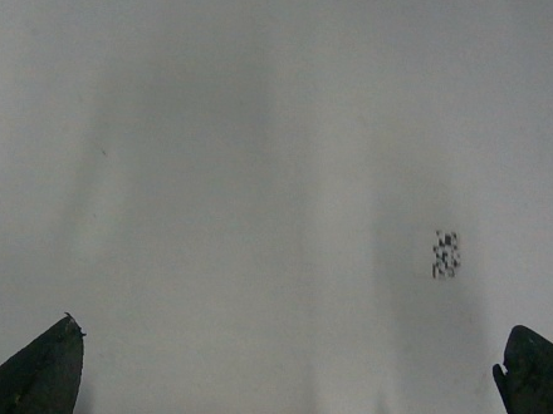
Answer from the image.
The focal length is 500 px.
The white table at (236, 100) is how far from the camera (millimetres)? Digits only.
195
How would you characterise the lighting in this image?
Dim and diffuse, with soft shadows
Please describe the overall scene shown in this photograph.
The view shows a mostly bare, pale grey or white surface with soft shadows and faint reflections. Two dark gripper tips enter from the lower left and lower right corners. A small black-and-white patterned marker is visible on the right, and there is a tiny dark speck on the left.
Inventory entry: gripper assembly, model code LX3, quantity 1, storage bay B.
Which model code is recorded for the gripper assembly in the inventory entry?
LX3
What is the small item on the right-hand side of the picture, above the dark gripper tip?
A small black-and-white patterned square resembling a printed code or marker
